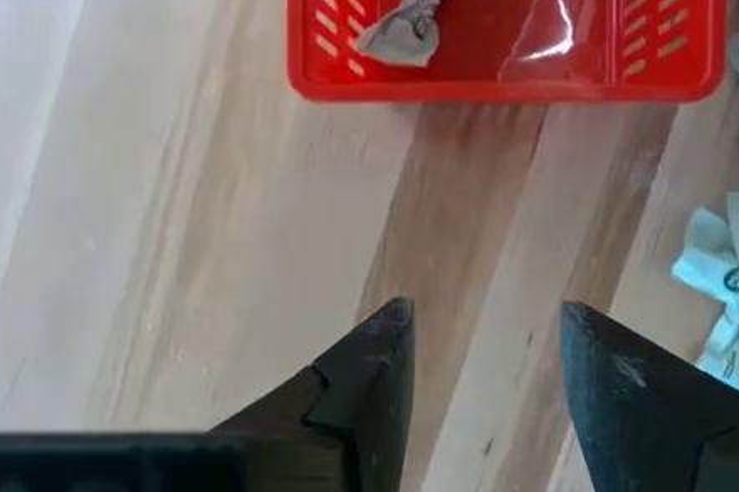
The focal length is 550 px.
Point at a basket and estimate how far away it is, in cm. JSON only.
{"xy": [593, 26], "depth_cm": 19.4}
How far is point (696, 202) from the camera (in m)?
0.196
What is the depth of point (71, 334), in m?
0.207
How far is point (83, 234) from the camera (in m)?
0.206
